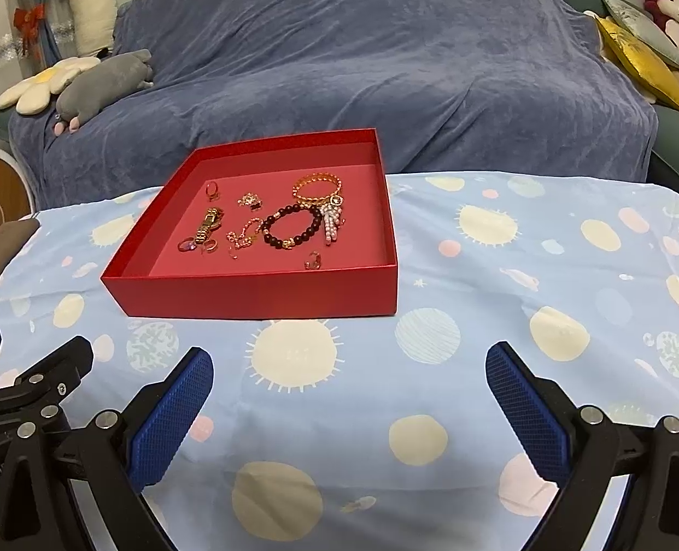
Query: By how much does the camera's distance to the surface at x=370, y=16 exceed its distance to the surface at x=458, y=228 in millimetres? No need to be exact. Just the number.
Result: 572
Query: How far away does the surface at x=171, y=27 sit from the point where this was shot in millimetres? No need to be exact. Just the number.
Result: 1011
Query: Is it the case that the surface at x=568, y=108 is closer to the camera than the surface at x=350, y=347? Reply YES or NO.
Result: NO.
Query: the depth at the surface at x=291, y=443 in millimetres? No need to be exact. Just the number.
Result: 183
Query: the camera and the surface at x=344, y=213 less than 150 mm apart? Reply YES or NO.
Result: NO.
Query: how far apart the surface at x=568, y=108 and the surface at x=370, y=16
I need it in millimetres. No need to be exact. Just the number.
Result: 704
